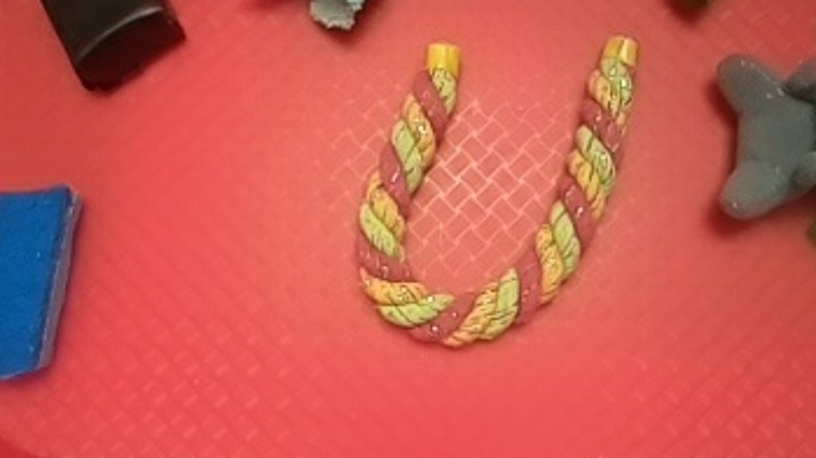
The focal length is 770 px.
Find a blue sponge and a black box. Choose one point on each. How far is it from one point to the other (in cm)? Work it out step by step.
Blue sponge: at (22, 276), depth ≈ 27.1 cm
Black box: at (108, 3), depth ≈ 27.1 cm
Offset across the image ≈ 10.2 cm
Depth offset = 27.1 - 27.1 = 0.0 cm
Straight-line distance = √(offset across the image² + depth offset²) = √(10.2² + 0.0²) = 10.2 cm
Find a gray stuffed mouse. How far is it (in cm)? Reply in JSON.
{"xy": [812, 139], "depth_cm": 25.9}
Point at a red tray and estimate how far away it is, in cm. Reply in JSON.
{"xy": [457, 426], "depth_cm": 27.4}
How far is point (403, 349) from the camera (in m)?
0.278
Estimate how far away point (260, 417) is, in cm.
27.7
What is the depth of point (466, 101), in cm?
28.4
